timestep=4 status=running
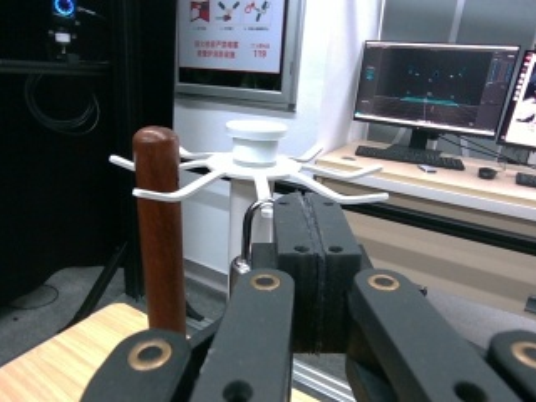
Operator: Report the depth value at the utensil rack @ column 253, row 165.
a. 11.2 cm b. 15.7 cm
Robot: b
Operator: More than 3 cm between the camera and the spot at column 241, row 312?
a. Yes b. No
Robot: a
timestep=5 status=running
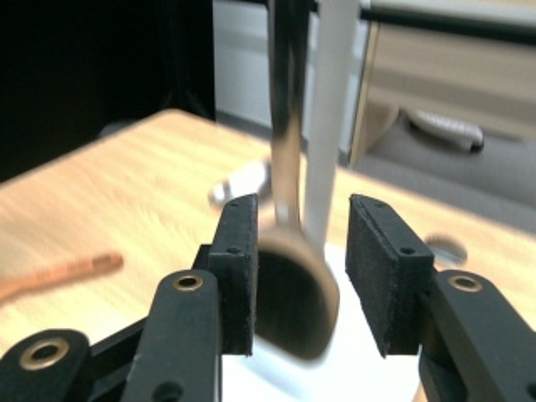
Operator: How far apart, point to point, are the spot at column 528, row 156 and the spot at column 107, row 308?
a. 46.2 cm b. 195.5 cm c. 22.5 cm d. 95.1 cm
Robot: b
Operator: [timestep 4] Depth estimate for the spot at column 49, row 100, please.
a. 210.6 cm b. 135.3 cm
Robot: b
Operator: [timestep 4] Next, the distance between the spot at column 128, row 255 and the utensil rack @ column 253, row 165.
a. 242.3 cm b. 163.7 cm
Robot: b
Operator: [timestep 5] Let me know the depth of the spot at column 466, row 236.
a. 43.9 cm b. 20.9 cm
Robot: a
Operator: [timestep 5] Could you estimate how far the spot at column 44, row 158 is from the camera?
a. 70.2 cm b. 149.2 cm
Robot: b
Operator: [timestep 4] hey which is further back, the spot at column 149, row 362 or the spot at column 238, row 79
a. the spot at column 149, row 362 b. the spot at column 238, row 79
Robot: b
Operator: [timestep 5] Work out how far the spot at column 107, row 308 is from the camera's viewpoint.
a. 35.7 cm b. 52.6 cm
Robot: a
